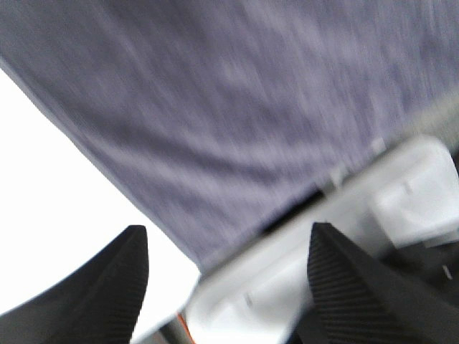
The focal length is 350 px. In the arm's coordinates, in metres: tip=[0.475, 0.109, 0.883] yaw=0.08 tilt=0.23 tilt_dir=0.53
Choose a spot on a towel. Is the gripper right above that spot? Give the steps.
Towel: at (237, 107)
Where the gripper would land: (182, 143)
Gap right in the picture ≈ 0.042 m
Gap up in the picture ≈ 0.027 m
Picture right, in the arm's axes = (cos(yaw), sin(yaw)) = (cos(0.08), sin(0.08)) = (0.997, 0.080)
Picture up, in the arm's axes = (-sin(yaw), cos(yaw)) = (-0.080, 0.997)
Move = gap right × picture right + gap up × picture up = 0.042 × (0.997, 0.080) + 0.027 × (-0.080, 0.997) = (0.040, 0.030) m
Goal = tip + move = (0.475, 0.109) + (0.040, 0.030) = (0.515, 0.139) m
Distance to move = √(0.040² + 0.030²) = 0.050 m
Lined up (within 0.02 m)? 0.050 ≥ 0.02, so no
